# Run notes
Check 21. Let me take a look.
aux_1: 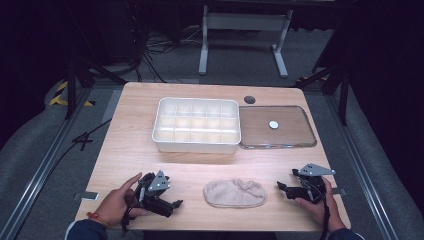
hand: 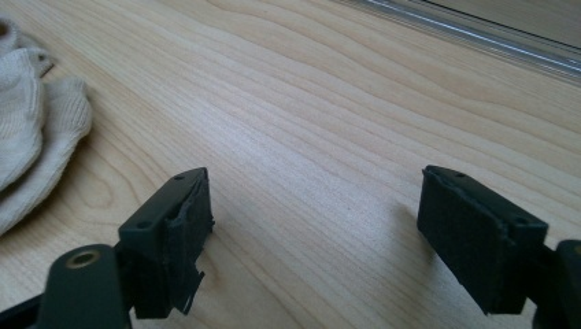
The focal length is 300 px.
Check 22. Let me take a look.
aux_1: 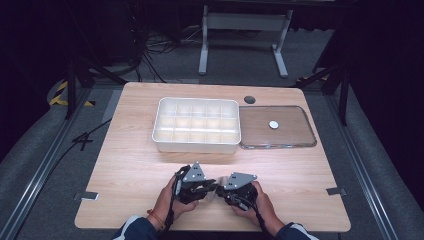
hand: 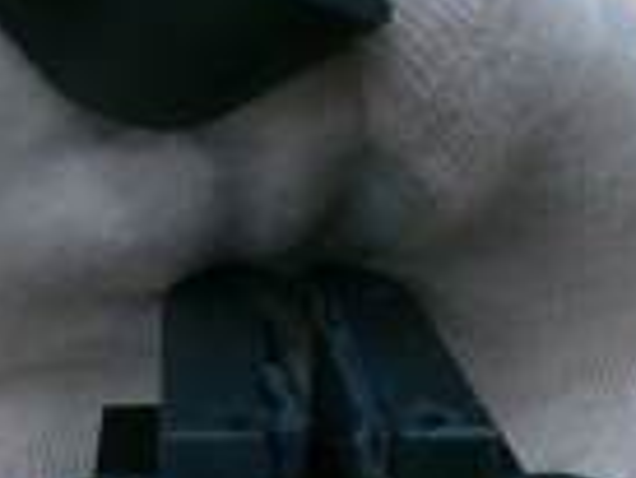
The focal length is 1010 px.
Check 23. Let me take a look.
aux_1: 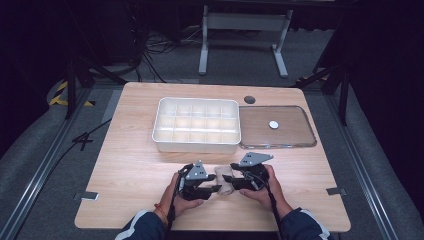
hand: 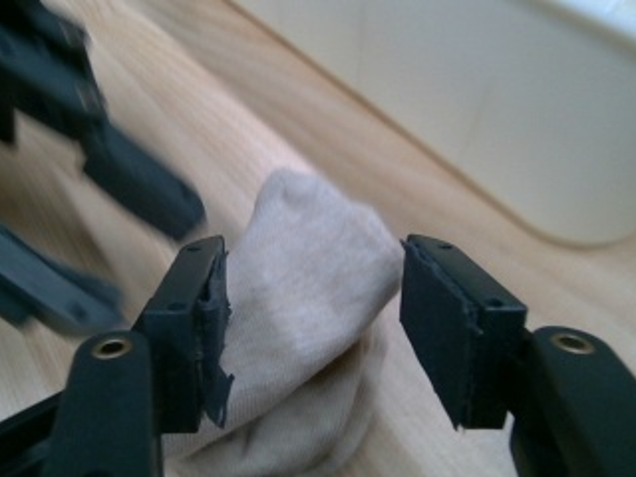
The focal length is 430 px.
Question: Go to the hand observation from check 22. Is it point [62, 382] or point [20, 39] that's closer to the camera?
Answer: point [20, 39]

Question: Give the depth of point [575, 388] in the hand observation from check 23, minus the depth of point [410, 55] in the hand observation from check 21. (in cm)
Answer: -8.8 cm

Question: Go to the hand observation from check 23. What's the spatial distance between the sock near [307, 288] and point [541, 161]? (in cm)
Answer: ~9.1 cm

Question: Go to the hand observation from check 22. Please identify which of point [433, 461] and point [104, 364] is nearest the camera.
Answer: point [433, 461]

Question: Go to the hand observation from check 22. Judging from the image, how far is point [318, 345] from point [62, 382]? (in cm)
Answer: ~2.6 cm

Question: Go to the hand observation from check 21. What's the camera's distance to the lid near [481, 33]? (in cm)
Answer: ~15.1 cm

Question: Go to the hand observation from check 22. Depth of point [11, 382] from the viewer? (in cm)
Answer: ~9.4 cm

